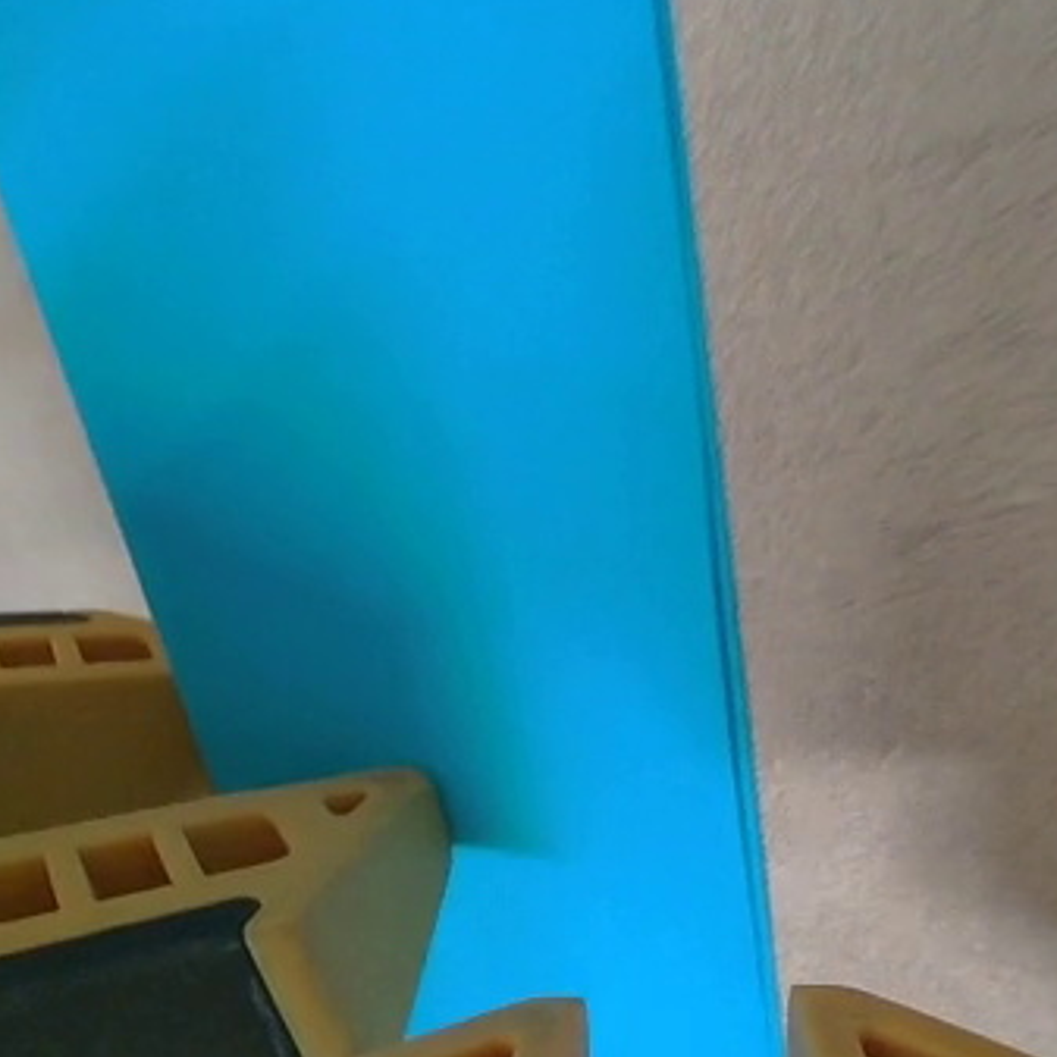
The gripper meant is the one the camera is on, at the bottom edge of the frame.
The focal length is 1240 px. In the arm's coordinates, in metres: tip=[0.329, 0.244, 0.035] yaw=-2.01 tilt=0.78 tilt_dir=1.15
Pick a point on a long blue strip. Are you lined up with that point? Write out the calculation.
Long blue strip: at (330, 136)
Where the gripper would land if it went straight down: (878, 901)
Gap right in the image ≈ -0.065 m
Gap up in the image ≈ 0.058 m
Image right, in the arm's axes = (cos(yaw), sin(yaw)) = (cos(-2.01), sin(-2.01)) = (-0.425, -0.905)
Image up, in the arm's axes = (-sin(yaw), cos(yaw)) = (0.905, -0.425)
Move = gap right × image right + gap up × image up = -0.065 × (-0.425, -0.905) + 0.058 × (0.905, -0.425) = (0.080, 0.034) m
Goal = tip + move = (0.329, 0.244) + (0.080, 0.034) = (0.409, 0.278) m
Distance to move = √(0.080² + 0.034²) = 0.087 m
Lined up (within 0.02 m)? 0.087 ≥ 0.02, so no
